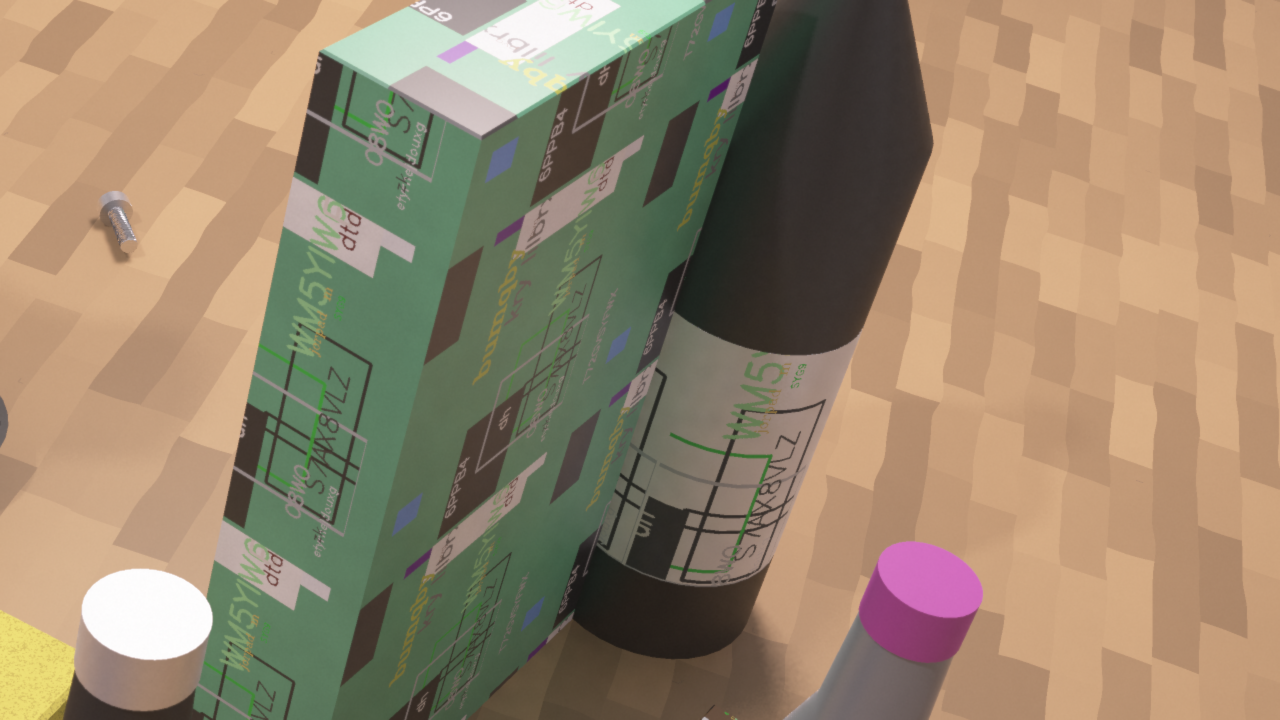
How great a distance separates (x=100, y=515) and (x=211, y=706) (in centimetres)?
16.9

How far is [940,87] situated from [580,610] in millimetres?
575

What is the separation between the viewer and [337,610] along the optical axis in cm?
70.8

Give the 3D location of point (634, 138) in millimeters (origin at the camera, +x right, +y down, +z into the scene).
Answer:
(-2, -68, 708)

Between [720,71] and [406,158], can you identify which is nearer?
[406,158]

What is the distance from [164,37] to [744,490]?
487mm

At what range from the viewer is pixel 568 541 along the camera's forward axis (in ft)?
2.836

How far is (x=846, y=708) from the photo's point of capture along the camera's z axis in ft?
2.103

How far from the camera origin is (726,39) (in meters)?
0.737

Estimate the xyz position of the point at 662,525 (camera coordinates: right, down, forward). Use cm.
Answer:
(0.9, 6.3, 88.1)

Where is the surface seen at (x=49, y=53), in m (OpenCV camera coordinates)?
(-0.297, -0.154, 1.160)

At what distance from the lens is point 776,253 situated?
80.7 centimetres

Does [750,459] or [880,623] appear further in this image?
[750,459]

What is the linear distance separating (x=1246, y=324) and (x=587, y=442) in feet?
1.833

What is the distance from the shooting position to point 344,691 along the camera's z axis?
0.728 m

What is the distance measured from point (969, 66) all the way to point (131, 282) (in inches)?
23.69

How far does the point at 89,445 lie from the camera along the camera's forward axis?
93.3cm

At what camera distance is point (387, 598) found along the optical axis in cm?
72.0

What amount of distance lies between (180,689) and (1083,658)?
0.542m

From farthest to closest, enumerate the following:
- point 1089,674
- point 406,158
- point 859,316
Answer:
point 1089,674, point 859,316, point 406,158

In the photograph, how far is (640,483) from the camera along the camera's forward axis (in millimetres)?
877

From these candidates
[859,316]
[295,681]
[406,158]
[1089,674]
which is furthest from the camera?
[1089,674]
